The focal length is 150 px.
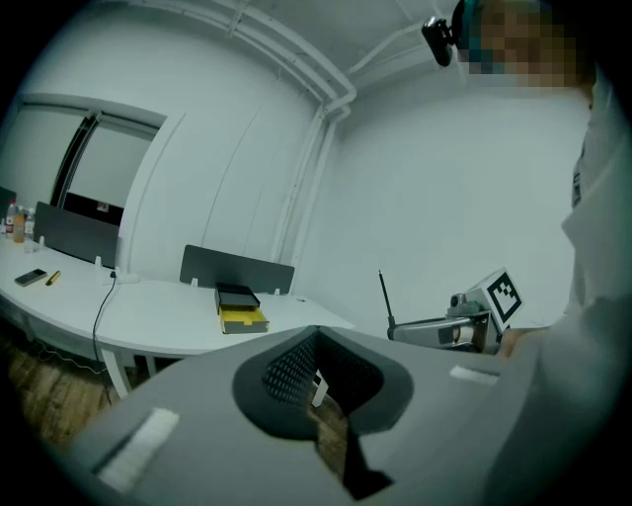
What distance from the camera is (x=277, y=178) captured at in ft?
3.851

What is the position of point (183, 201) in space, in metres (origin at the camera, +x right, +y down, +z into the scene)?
(-0.867, -0.332, 0.751)

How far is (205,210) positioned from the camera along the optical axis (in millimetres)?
858

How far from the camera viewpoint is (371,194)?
1.171m

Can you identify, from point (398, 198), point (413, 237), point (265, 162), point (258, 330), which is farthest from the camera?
point (265, 162)

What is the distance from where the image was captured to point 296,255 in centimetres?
128.6

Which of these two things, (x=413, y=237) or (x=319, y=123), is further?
(x=319, y=123)

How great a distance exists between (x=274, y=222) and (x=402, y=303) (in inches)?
44.28

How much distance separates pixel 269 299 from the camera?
1.014 m

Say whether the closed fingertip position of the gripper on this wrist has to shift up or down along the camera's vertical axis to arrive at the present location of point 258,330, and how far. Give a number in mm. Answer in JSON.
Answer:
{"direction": "down", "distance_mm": 280}

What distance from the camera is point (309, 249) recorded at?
56.99 inches

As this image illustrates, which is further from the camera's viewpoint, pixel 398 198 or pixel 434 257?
pixel 398 198

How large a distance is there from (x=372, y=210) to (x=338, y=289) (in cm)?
70.0

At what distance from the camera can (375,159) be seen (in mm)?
1210

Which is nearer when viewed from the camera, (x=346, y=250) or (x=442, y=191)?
(x=442, y=191)

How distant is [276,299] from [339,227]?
2.679ft

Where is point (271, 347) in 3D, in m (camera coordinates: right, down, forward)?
(-0.024, 0.050, 0.068)

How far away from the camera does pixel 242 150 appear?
0.946 metres

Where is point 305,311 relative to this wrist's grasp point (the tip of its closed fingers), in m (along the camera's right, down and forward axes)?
(-0.083, 0.365, 0.888)

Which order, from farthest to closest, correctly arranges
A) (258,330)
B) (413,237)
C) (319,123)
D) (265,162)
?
(319,123) → (265,162) → (413,237) → (258,330)

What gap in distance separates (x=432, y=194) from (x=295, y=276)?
127.3cm

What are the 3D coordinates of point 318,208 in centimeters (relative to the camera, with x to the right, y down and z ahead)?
(2.1, -44.8, 147.6)

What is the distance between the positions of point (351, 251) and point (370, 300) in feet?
1.371

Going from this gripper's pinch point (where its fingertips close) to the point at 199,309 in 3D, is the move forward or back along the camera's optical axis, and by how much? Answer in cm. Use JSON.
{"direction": "forward", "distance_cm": 44.9}

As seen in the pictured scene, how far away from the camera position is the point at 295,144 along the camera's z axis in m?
1.228

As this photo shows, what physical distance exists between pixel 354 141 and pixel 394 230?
123.3cm

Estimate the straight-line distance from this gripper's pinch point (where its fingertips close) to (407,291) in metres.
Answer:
0.932
